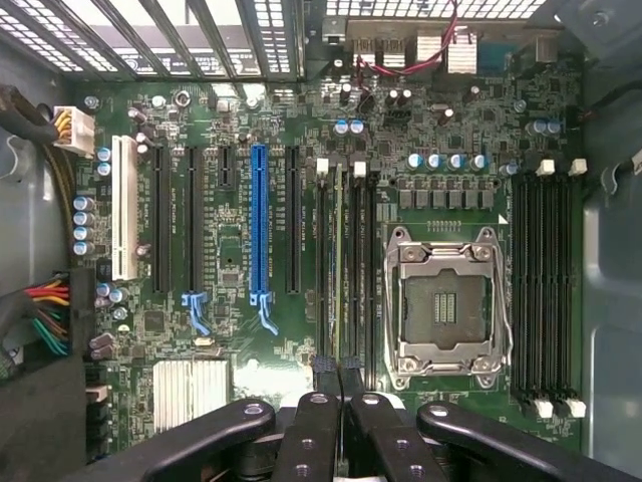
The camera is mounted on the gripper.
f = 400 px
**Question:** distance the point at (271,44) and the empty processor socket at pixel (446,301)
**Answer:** 18.1 centimetres

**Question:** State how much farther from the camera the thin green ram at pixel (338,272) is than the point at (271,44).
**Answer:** 4.0 centimetres

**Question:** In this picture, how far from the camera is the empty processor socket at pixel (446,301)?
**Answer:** 25.0 centimetres

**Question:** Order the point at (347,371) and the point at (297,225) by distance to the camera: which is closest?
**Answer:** The point at (347,371)

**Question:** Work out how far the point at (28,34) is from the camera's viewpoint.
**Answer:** 19.2 centimetres

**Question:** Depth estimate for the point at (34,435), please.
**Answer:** 18.4 centimetres

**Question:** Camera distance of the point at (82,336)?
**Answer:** 23.1 centimetres

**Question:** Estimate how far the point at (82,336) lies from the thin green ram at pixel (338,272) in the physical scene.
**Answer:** 15.7 centimetres

